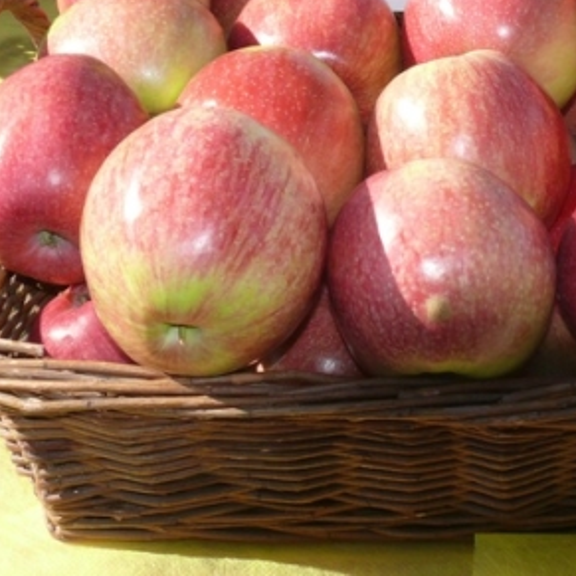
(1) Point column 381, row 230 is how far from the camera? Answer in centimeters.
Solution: 70.6 cm
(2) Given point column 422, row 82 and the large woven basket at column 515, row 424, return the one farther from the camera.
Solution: point column 422, row 82
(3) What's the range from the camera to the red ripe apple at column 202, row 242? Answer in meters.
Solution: 0.680 m
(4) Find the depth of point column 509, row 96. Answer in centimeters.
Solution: 78.1 cm
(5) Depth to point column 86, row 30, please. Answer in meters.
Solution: 0.831 m
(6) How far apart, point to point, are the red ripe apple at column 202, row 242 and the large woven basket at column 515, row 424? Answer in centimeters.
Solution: 12.3 cm
